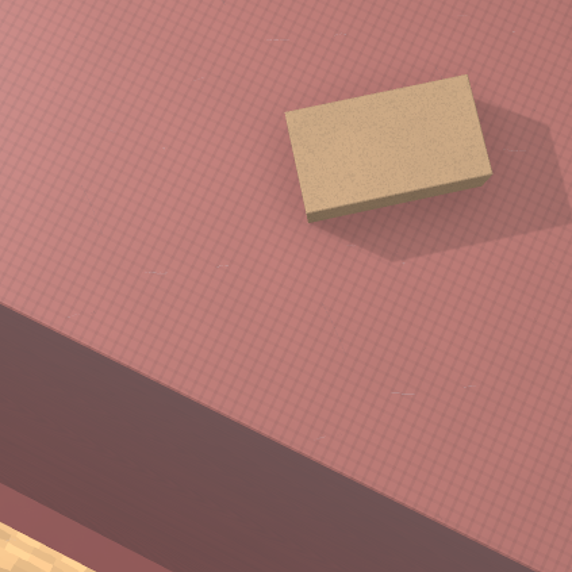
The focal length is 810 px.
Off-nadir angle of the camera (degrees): 6
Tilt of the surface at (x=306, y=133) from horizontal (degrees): 0
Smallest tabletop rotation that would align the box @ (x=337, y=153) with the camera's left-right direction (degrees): 12
